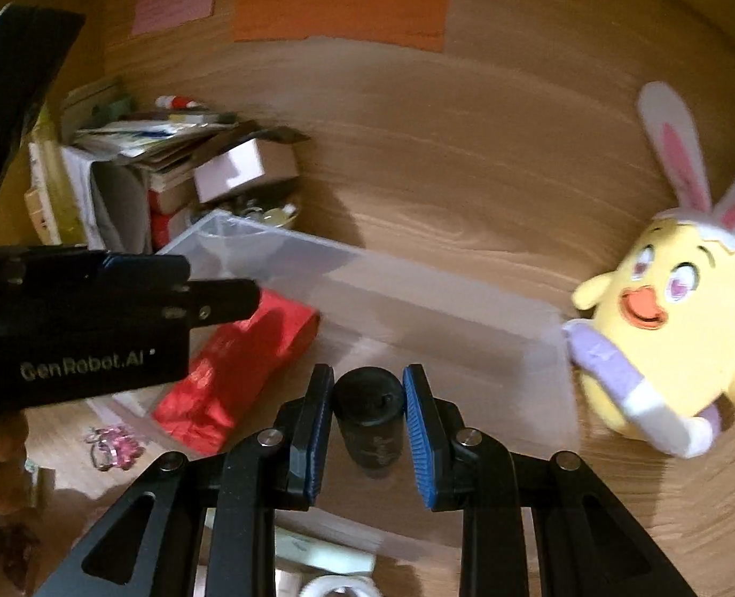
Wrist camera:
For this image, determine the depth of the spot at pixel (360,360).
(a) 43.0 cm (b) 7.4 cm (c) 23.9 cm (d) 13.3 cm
(c)
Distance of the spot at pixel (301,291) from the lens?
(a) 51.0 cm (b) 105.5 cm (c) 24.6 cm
(c)
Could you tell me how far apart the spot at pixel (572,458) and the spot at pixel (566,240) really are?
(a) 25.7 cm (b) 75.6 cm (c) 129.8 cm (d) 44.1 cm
(a)
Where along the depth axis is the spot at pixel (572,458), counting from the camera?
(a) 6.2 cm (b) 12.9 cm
(a)
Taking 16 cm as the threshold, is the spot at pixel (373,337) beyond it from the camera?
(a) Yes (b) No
(a)
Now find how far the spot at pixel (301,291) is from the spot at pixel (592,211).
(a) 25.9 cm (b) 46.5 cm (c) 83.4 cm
(a)
